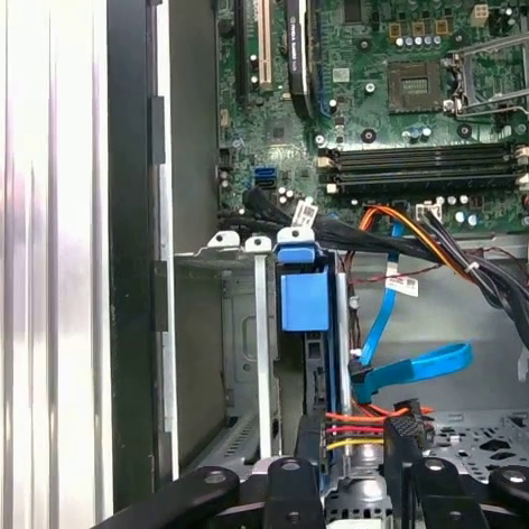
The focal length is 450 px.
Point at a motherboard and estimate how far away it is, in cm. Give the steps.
Pixel: (342, 117)
Opposite edges: (220, 112), (522, 112)
Size in pixels = 522 - 220 = 302 px
True size: about 23.6 cm
Depth = focal length * true size / size in pixels = 450 * 23.6 / 302 = 35.2 cm
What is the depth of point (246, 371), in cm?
36.0
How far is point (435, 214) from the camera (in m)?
0.31
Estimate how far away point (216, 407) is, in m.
0.32
